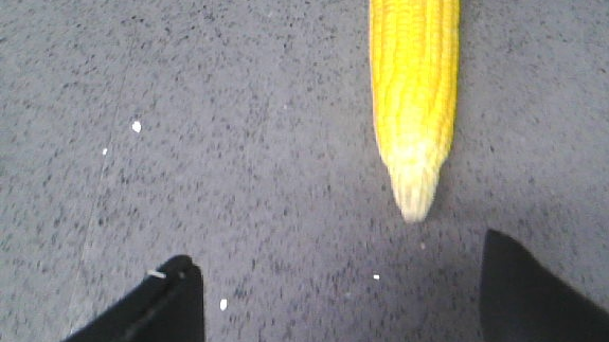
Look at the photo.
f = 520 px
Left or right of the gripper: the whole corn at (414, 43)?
Easy: right.
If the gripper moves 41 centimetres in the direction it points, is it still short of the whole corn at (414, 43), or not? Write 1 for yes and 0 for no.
0
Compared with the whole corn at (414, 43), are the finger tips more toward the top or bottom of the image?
The finger tips are closer to the bottom edge than the whole corn at (414, 43).
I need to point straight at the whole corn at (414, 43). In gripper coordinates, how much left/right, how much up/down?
It's 3.7 centimetres to the right and 2.6 centimetres up in the gripper's frame.
